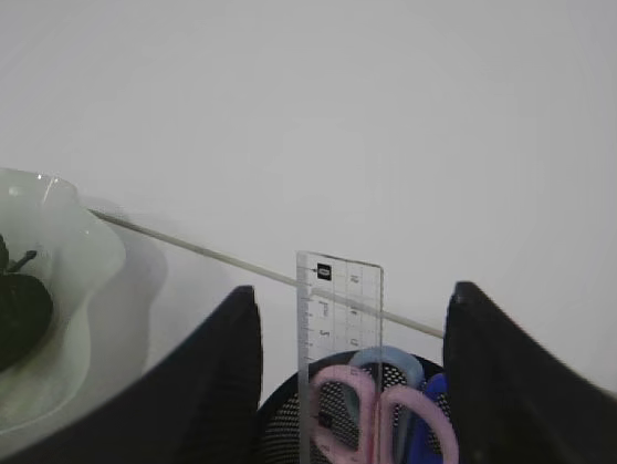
how far is the pink scissors seen at (374,452) away from the gripper tips
(Unit: metres) Reply in plain English. Approximately 0.071 m.
Relative to the gripper, how far over to the left or right is the ruler seen at (340,291) (metres)? Reply in plain English. For the ruler seen at (340,291): 0.003 m to the left.
From the fingertips, how far forward (along the gripper axis) is the ruler seen at (340,291) (metres)? Reply in plain English. Something like 0.035 m.
